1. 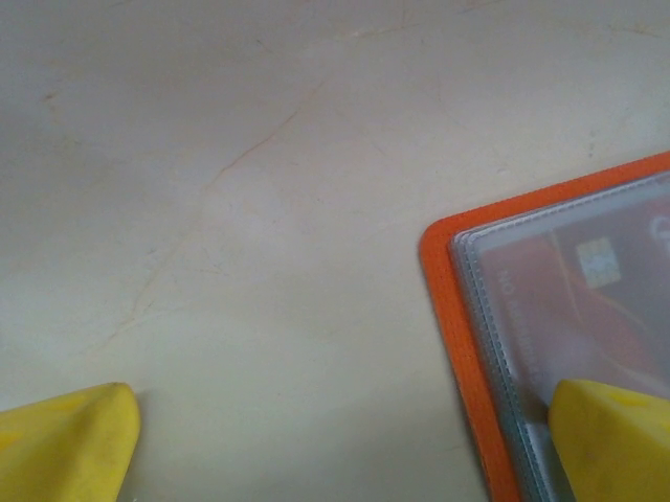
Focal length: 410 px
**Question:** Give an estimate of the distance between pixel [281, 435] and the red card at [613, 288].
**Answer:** 9.0 cm

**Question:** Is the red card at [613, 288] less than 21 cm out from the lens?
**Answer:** yep

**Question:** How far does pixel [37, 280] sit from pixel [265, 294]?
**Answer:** 5.4 cm

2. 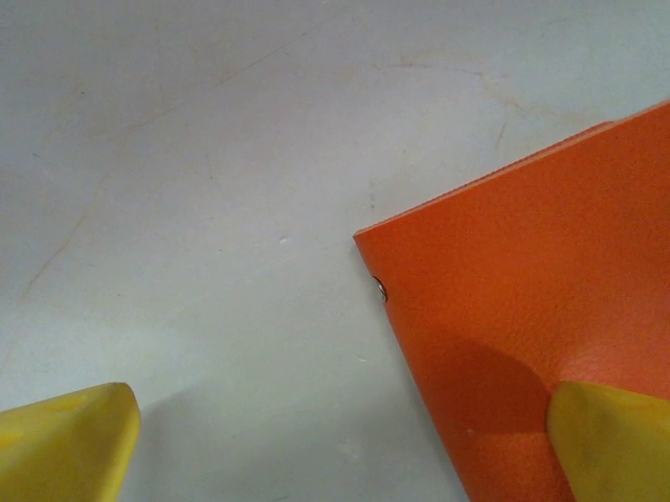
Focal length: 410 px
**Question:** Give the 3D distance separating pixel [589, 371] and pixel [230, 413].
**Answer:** 8.7 cm

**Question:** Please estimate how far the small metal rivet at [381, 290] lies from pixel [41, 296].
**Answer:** 9.1 cm

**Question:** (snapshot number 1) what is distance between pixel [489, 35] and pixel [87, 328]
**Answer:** 12.3 cm

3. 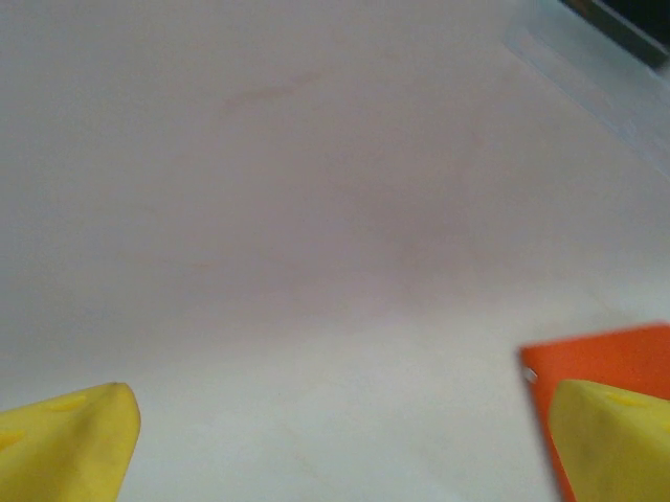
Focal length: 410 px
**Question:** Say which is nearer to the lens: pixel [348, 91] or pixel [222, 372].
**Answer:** pixel [222, 372]

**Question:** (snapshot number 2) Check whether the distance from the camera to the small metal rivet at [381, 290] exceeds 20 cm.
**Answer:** nope

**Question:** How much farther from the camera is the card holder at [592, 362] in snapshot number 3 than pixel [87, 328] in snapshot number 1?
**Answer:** 10.6 cm

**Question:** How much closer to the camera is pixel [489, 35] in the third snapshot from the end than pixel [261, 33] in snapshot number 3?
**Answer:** 18.5 cm

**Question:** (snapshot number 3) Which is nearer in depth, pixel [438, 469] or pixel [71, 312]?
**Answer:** pixel [438, 469]

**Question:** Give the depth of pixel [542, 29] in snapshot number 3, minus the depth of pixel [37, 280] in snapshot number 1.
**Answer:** 18.3 cm

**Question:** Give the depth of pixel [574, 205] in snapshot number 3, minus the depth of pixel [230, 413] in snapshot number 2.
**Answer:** 13.1 cm

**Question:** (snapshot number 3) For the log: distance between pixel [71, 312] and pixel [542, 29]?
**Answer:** 35.0 cm

